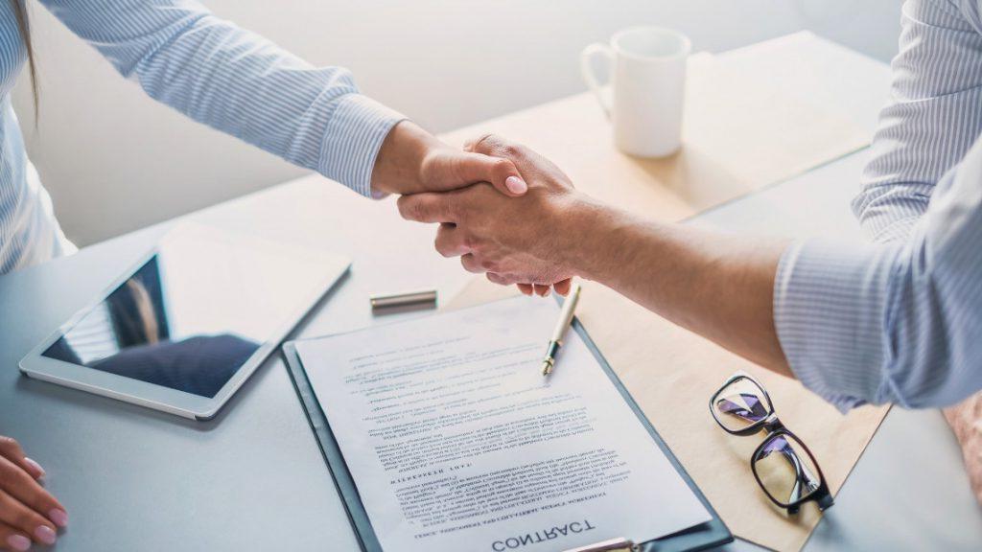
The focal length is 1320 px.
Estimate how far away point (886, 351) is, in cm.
77.5
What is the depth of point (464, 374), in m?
0.94
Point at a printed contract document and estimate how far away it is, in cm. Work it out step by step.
Location: (491, 435)
Endpoints: (296, 350), (709, 517)
Size in pixels = √((709 − 296)² + (517 − 350)²) = 445 px
Physical size ≈ 29.8 cm
Distance from the camera = focal length × physical size ÷ size in pixels = 1320 × 29.8 ÷ 445 = 88.4 cm
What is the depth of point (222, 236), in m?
1.09
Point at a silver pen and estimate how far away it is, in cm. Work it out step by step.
Location: (561, 330)
Endpoints: (544, 375), (577, 284)
Size in pixels = √((577 − 544)² + (375 − 284)²) = 97 px
Physical size ≈ 7.1 cm
Distance from the camera = focal length × physical size ÷ size in pixels = 1320 × 7.1 ÷ 97 = 96.6 cm
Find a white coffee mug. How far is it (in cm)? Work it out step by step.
Location: (642, 87)
Endpoints: (636, 27), (650, 156)
Size in pixels = √((650 − 636)² + (156 − 27)²) = 130 px
Physical size ≈ 11.7 cm
Distance from the camera = focal length × physical size ÷ size in pixels = 1320 × 11.7 ÷ 130 = 118.8 cm
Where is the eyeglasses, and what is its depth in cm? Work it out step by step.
Location: (776, 449)
Endpoints: (725, 383), (819, 509)
Size in pixels = √((819 − 725)² + (509 − 383)²) = 157 px
Physical size ≈ 10.4 cm
Distance from the camera = focal length × physical size ÷ size in pixels = 1320 × 10.4 ÷ 157 = 87.4 cm
